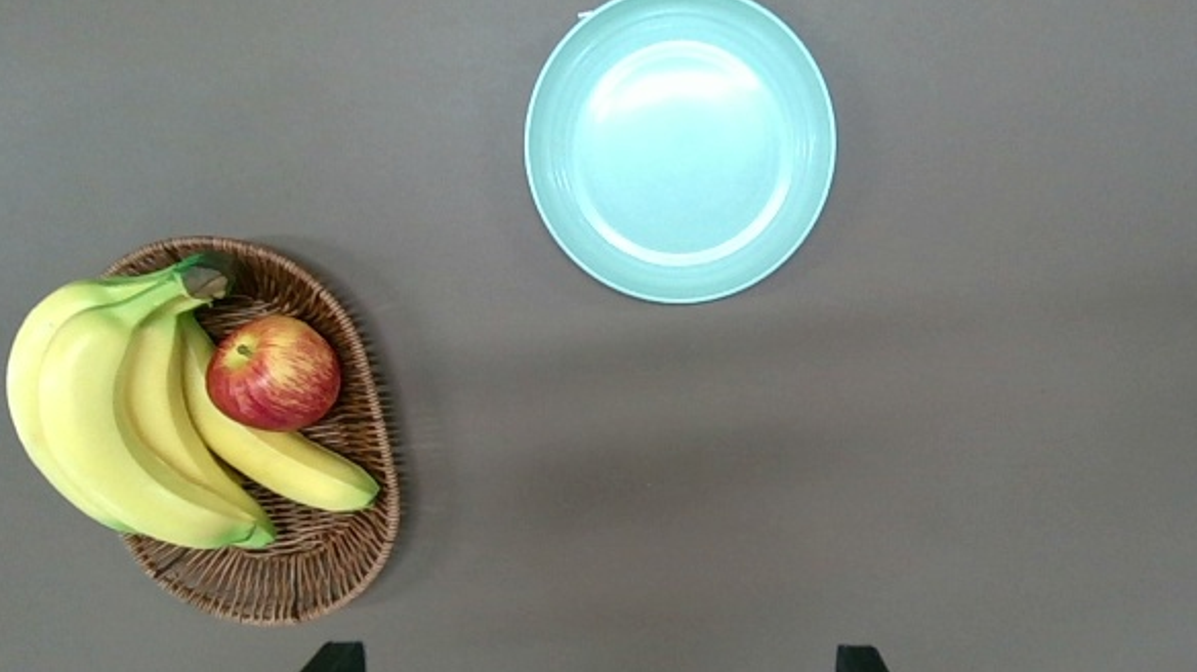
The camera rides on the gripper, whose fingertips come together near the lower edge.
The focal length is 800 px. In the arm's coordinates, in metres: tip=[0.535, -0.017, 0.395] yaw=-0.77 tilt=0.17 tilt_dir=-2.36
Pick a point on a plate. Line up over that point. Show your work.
Plate: at (681, 115)
Spot straight below the gripper: (640, 303)
Gap right in the image ≈ 0.030 m
Gap up in the image ≈ 0.125 m
Image right, in the arm's axes = (cos(yaw), sin(yaw)) = (cos(-0.77), sin(-0.77)) = (0.718, -0.696)
Image up, in the arm's axes = (-sin(yaw), cos(yaw)) = (0.696, 0.718)
Move = gap right * image right + gap up * image up = 0.030 * (0.718, -0.696) + 0.125 * (0.696, 0.718) = (0.109, 0.069) m
New position = tip + move = (0.535, -0.017) + (0.109, 0.069) = (0.644, 0.052) m
Distance to move = sqrt(0.109^2 + 0.069^2) = 0.129 m
Lined up before the move (within 0.02 m)? 0.129 >= 0.02, so no
